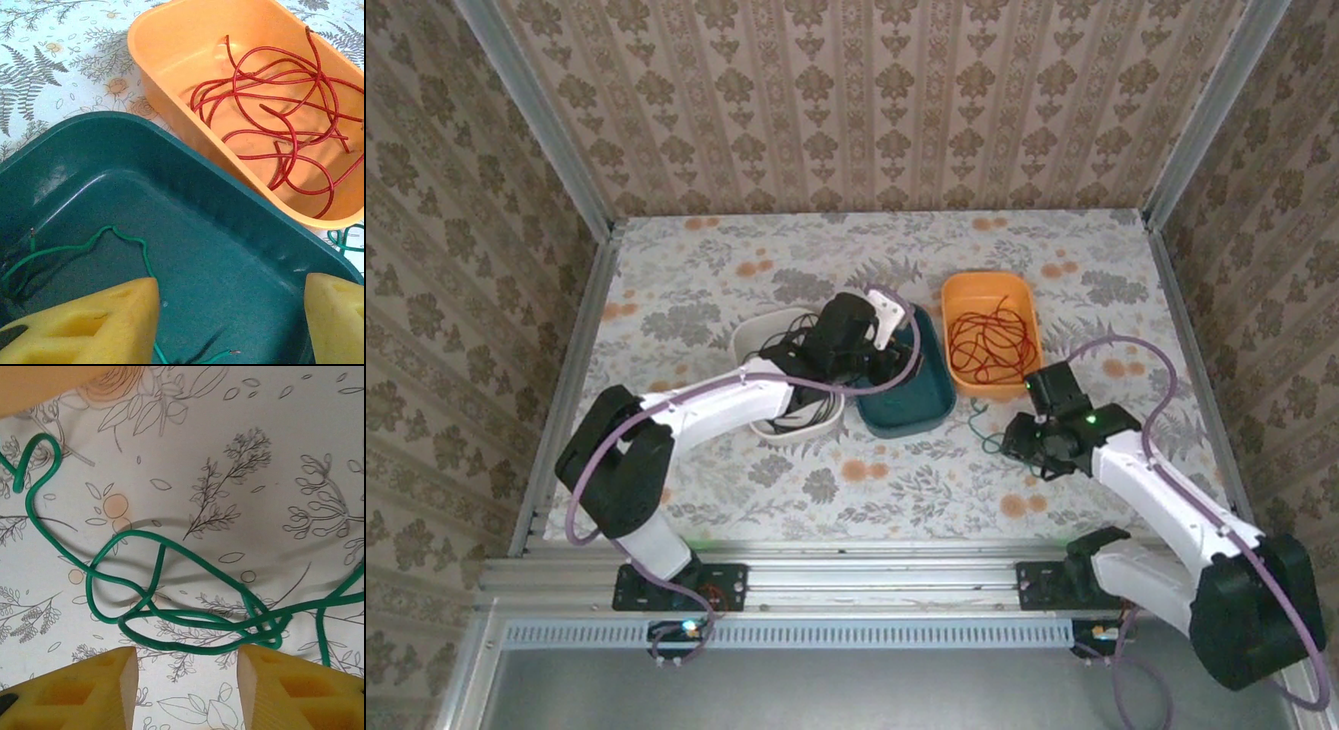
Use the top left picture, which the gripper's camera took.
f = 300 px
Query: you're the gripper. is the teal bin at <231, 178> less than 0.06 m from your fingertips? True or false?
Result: False.
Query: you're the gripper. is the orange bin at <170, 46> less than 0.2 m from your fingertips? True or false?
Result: False.
